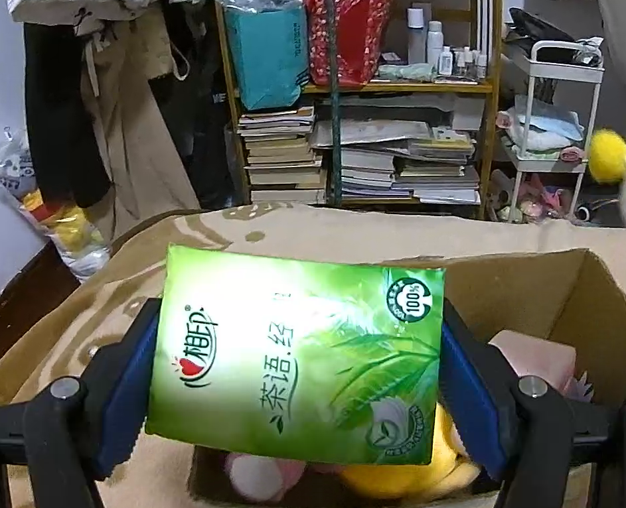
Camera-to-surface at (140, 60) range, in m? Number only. 0.856
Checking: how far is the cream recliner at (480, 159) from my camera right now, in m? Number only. not in this picture
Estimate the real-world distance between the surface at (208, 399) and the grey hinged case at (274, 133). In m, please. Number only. no grey hinged case in this image
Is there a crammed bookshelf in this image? yes
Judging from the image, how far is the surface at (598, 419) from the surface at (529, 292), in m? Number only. 0.212
